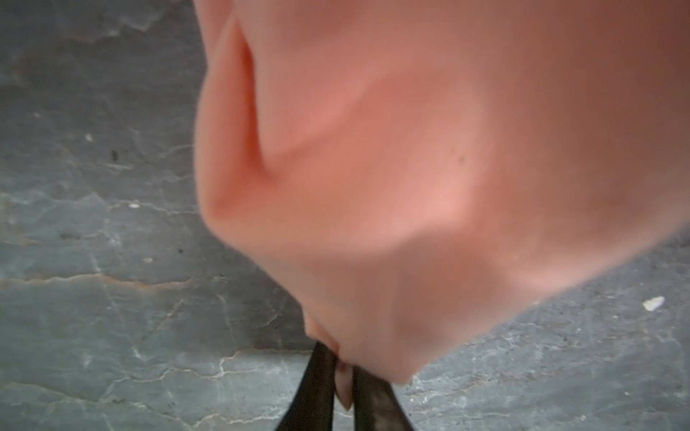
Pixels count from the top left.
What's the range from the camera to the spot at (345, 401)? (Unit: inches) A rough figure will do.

3 inches.

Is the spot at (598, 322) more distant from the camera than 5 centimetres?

Yes.

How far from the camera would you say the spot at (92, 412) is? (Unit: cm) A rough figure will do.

10 centimetres.

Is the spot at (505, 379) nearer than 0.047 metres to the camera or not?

No.

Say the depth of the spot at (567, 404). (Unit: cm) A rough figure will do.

11 centimetres.

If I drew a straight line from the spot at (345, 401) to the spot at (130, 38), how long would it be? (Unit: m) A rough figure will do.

0.12 metres.

